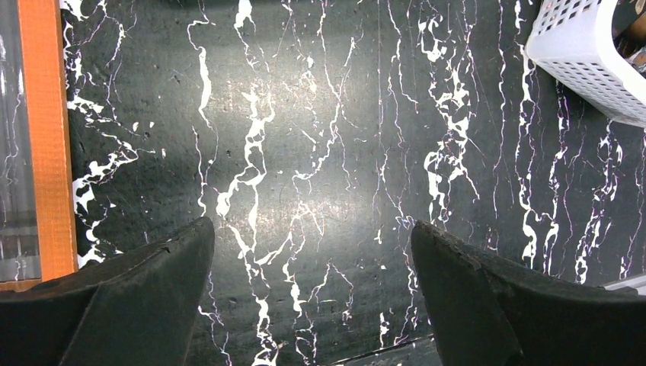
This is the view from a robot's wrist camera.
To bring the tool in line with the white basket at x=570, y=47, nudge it right.
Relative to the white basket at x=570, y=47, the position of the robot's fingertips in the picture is lower.
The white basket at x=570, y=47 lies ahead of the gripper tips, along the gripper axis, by 212 mm.
